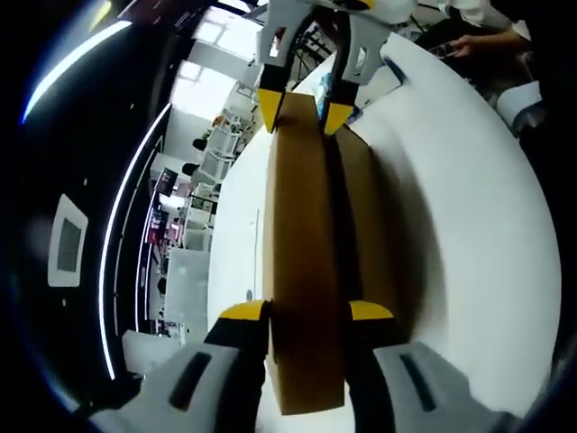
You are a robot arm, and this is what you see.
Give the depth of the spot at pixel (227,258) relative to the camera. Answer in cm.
It's about 67.1 cm away.
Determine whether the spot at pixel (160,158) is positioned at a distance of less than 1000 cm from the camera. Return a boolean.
true
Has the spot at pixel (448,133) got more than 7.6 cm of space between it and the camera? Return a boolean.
true
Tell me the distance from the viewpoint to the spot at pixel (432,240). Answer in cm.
Roughly 17.3 cm.
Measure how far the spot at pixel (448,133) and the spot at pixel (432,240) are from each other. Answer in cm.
It comes to 14.1 cm.
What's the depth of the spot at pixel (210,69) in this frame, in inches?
That's 123.3 in.
